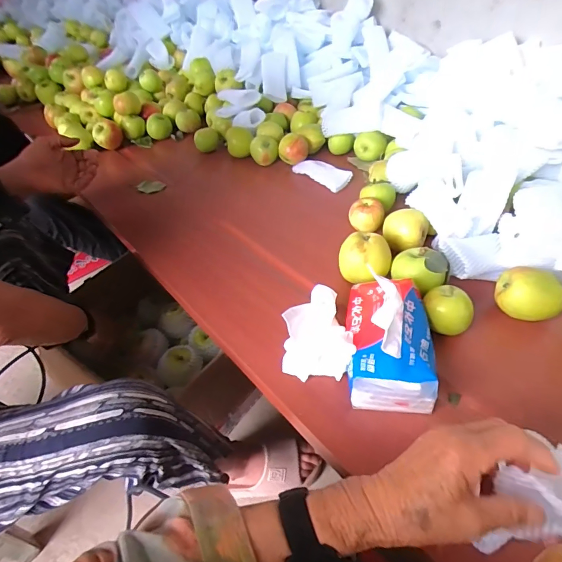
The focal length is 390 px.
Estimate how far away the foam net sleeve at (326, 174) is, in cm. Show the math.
Opposite edges: (293, 166), (348, 184)
True span: about 11.8 cm
Span in the image = sqrt((348 - 293)^2 + (184 - 166)^2) = 58 px
Depth = focal length * true span / span in the image = 390 * 11.8 / 58 = 79.3 cm
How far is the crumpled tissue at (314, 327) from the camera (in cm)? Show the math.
Opposite edges: (318, 284), (318, 376)
True span: about 11.4 cm
Span in the image = 376 - 284 = 92 px
Depth = focal length * true span / span in the image = 390 * 11.4 / 92 = 48.3 cm
